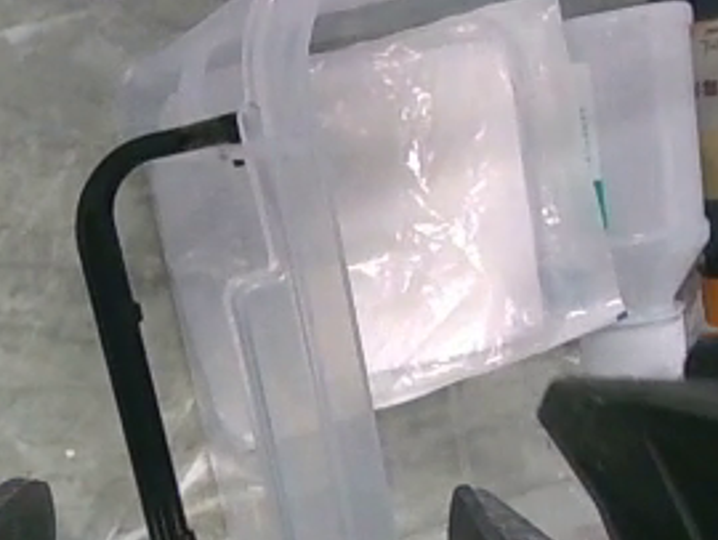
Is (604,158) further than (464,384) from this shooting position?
No

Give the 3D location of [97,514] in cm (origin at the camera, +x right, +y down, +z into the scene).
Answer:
(-6.9, 6.4, 26.6)

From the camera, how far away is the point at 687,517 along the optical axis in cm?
19.8

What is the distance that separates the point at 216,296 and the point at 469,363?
0.072 metres

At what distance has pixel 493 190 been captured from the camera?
280 mm

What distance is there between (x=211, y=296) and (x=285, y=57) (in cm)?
11.1

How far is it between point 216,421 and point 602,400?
10.4 centimetres

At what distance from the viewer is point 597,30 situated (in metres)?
0.271

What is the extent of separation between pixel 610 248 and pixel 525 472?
0.262ft

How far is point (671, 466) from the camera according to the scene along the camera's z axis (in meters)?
0.204

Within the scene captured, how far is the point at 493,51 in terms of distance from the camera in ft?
0.904

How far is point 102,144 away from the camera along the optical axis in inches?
10.31

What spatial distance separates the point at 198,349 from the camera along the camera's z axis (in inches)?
10.58

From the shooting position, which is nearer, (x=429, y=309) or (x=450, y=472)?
(x=429, y=309)

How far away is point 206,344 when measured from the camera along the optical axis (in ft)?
0.871

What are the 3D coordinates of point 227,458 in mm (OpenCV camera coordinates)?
(-36, 51, 277)

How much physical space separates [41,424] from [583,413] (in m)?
0.134

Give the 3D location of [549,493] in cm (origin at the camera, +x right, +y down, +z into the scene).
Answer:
(5.9, 7.0, 32.5)

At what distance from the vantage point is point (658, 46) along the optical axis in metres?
0.276

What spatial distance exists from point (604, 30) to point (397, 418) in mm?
117
